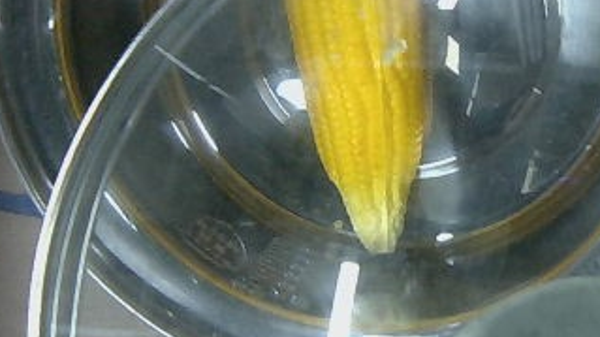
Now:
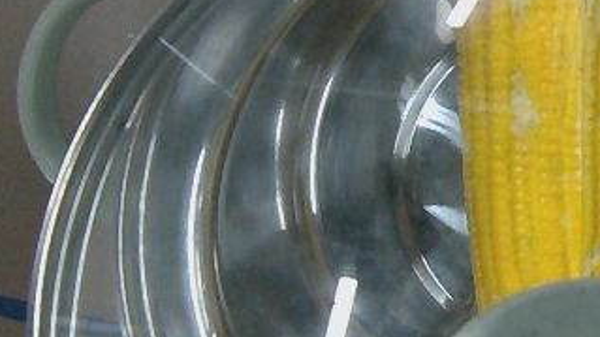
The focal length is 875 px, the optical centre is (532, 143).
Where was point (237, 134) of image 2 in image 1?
out of view
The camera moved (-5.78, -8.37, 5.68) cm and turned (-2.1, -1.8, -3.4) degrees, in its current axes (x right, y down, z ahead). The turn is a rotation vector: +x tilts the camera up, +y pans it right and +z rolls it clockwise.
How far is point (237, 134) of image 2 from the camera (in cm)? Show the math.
Match in image 1: out of view, so can't triangulate
Depth by eye ≈ 23.4 cm
